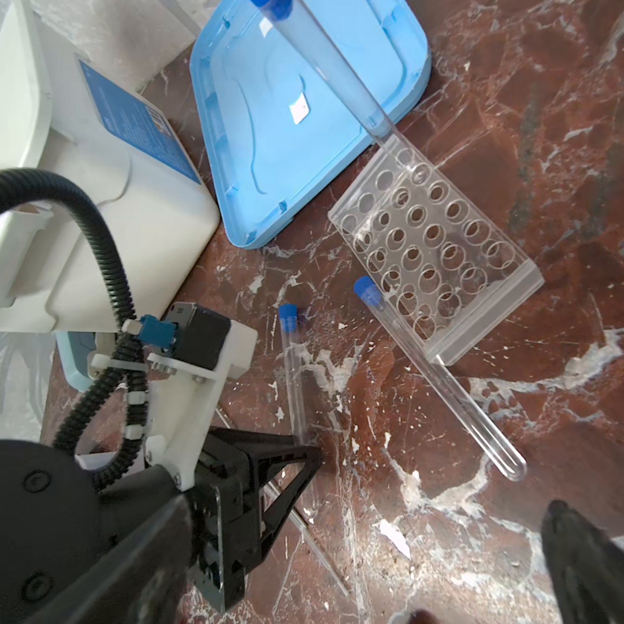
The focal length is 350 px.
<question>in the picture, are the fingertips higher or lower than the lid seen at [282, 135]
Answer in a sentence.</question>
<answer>In the picture, the fingertips appear lower than the lid seen at [282, 135].</answer>
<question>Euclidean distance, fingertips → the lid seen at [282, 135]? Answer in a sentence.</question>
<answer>Right now, the lid seen at [282, 135] is 35.2 cm from the gripper tips.</answer>
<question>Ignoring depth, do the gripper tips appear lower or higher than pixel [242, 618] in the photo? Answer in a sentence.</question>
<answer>In the photo, the gripper tips appear higher than pixel [242, 618].</answer>
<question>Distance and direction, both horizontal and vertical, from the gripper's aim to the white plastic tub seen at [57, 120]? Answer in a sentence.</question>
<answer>The sideways and vertical offset from the gripper's axis to the white plastic tub is 22.7 cm left and 9.1 cm up.</answer>
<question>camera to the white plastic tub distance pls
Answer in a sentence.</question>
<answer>Measured from the camera, the white plastic tub is 26.7 cm away.</answer>
